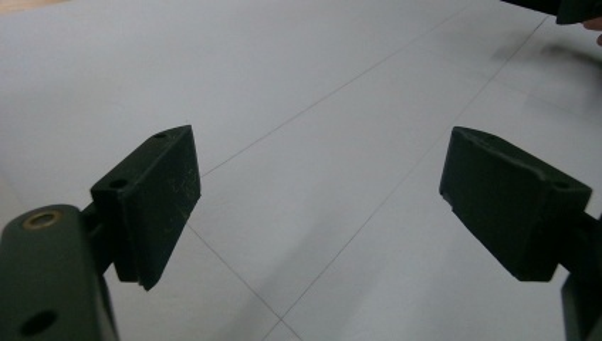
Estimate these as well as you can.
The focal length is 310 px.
Estimate the camera's range to the spot at pixel (284, 155). Reply in plain English.
20.5 centimetres from the camera.

What depth would a depth sensor at the camera report for the spot at pixel (321, 158)? Reply in plain English.
Its depth is about 20.8 centimetres.

The spot at pixel (195, 93) is how far from the camera? Reply in plain English.
24.2 centimetres.

